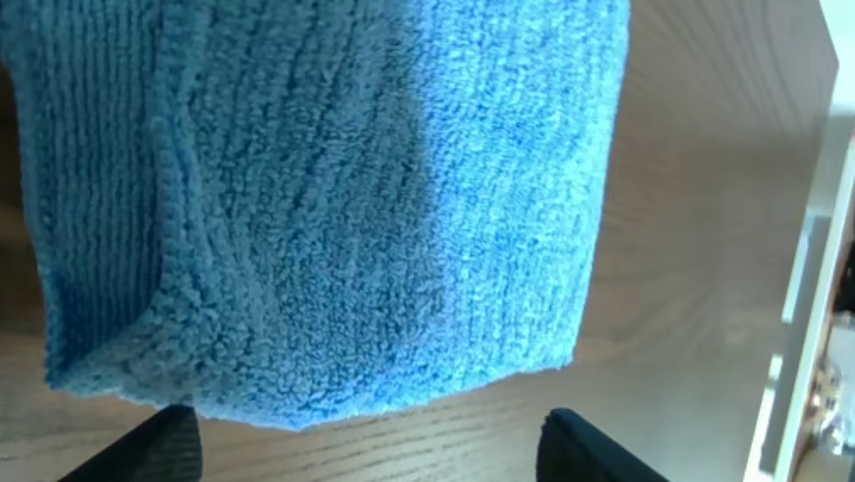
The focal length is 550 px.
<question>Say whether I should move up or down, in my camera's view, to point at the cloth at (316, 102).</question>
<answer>In my own camera frame, to point at the cloth I have to go up.</answer>
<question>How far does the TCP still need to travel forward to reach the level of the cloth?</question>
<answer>The fingertips would draw even with the cloth after a forward move of 36 millimeters.</answer>
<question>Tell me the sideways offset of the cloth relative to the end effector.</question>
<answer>Relative to the jaws, the side-to-side position of the cloth is 8 millimeters to the left.</answer>
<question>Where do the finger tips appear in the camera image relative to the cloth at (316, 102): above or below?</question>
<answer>The finger tips appear below the cloth at (316, 102) in the camera image.</answer>
